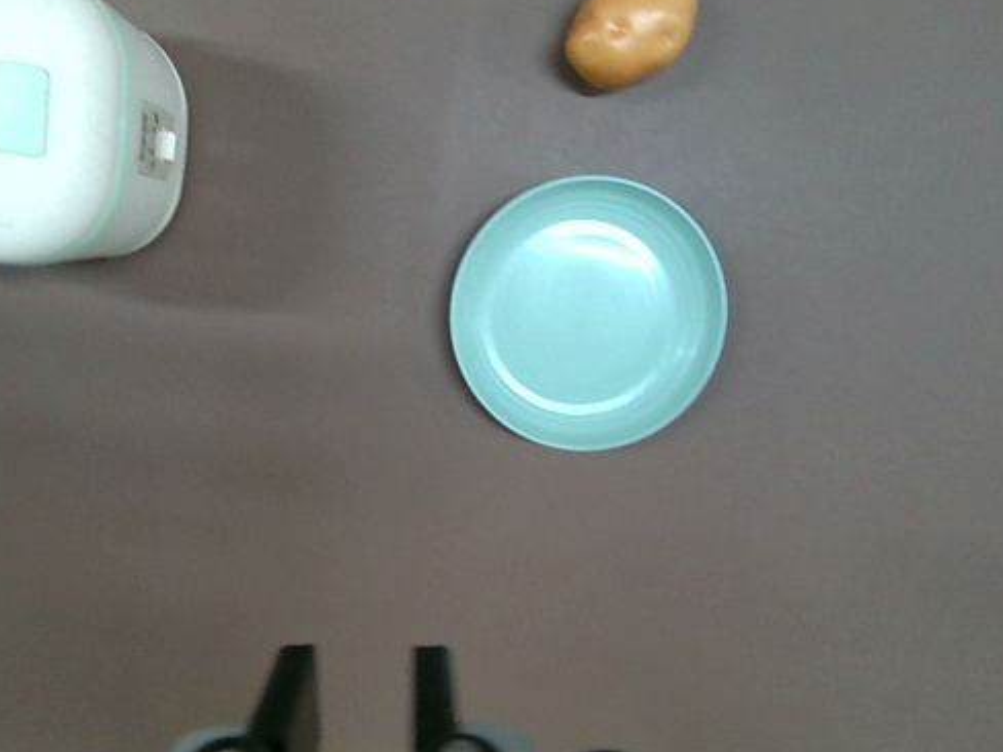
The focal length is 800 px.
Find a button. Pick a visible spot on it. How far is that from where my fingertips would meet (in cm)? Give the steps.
Where the fingertips would meet: at (370, 668), depth ≈ 15.5 cm
Button: at (21, 81), depth ≈ 39.5 cm
Ahead = object depth - fingertip depth = 39.5 - 15.5 = 24.0 cm
Right of the fingertips ≈ -19.1 cm
Down from the fingertips ≈ -21.2 cm
Total distance = √(ahead² + right² + down²) = √(24.0² + (-19.1)² + (-21.2)²) = 37.3 cm
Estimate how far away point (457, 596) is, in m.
0.63
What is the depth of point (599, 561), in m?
0.63
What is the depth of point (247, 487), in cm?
62.1
